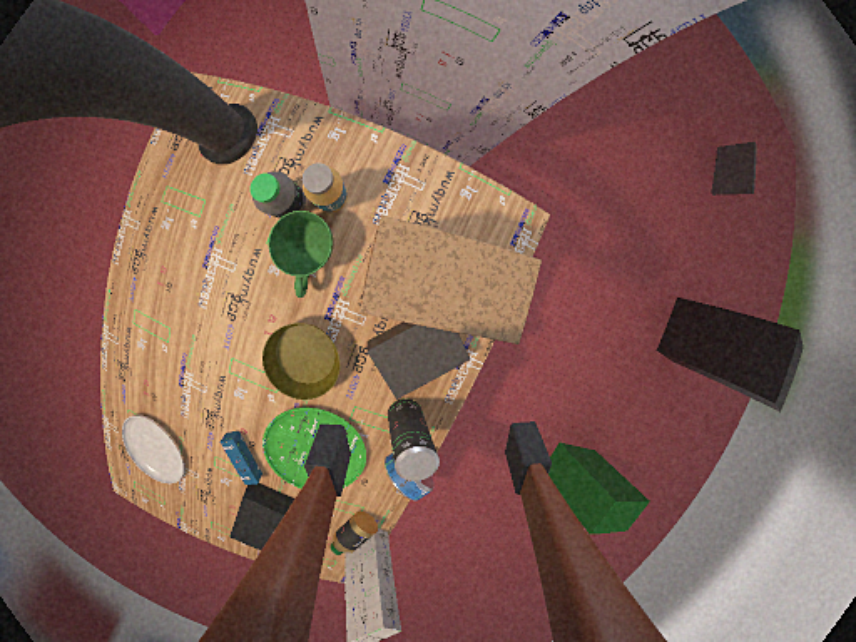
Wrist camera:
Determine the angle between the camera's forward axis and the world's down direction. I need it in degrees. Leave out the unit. 16
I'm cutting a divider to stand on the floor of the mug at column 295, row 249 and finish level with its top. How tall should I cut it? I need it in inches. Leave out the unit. 2
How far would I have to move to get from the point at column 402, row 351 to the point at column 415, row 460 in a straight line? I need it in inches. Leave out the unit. 5
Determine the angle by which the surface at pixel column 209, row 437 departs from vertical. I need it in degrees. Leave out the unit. 90
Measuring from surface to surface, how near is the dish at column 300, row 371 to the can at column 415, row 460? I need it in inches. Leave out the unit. 4
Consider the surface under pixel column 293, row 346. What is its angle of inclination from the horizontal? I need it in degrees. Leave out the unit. 0
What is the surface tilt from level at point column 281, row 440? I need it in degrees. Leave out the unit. 2
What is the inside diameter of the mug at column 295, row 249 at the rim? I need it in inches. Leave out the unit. 3
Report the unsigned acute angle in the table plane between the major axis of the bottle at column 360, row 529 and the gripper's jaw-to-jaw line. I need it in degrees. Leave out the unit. 49
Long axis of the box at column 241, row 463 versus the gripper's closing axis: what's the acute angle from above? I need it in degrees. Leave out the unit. 78
